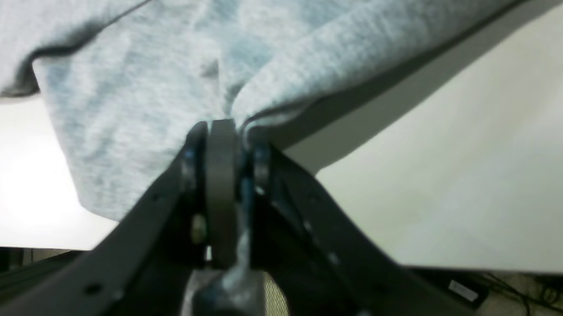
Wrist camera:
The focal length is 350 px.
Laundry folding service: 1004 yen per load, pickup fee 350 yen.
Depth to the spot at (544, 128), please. Around 121 mm.
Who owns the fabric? Can't tell from the photo.
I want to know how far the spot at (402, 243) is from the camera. Around 130 mm.
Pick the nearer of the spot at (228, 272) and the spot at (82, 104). The spot at (228, 272).
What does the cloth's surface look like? It has a mottled, heathered look in light grey-blue.
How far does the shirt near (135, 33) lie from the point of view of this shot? Around 146 mm.
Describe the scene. A dark gripper is holding a piece of light grey-blue fabric, which looks like a garment, above a pale flat surface. The cloth is pulled up toward the upper right, and part of it lies spread out on the left. Dark areas and some thin cables show beyond the surface's edge at the bottom.
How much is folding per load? Folding costs 1004 yen per load.
